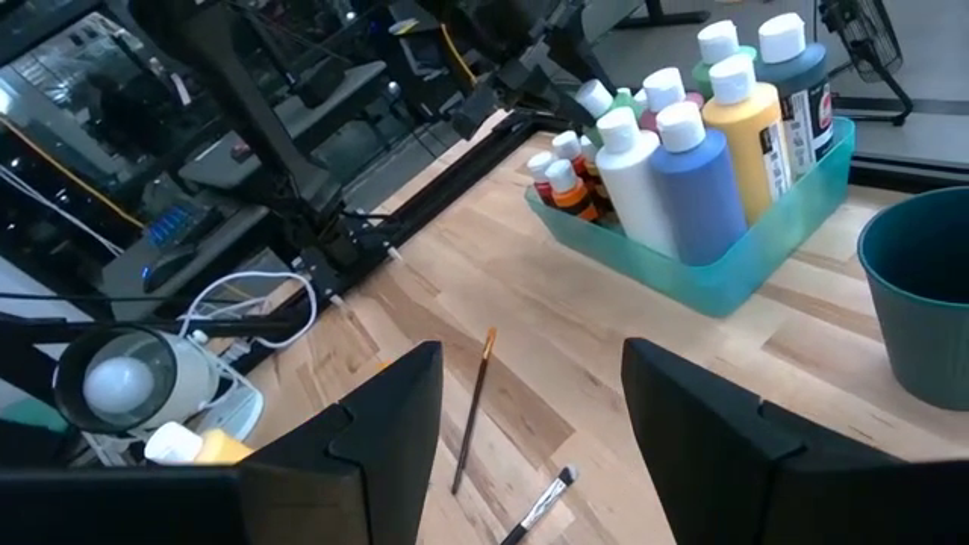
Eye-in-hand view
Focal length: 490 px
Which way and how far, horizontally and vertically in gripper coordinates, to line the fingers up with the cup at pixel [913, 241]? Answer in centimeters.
right: 22.0cm, down: 2.3cm
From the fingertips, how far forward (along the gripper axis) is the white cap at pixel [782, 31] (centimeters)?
27.5cm
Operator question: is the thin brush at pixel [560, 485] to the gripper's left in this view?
no
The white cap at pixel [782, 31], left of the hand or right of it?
right
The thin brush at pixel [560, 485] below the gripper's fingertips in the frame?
yes
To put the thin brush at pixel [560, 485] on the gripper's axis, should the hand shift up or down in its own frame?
down
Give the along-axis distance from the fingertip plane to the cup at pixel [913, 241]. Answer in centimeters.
16.2cm
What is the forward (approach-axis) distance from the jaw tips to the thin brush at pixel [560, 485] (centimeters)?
18.0cm
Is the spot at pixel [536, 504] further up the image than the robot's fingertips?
no
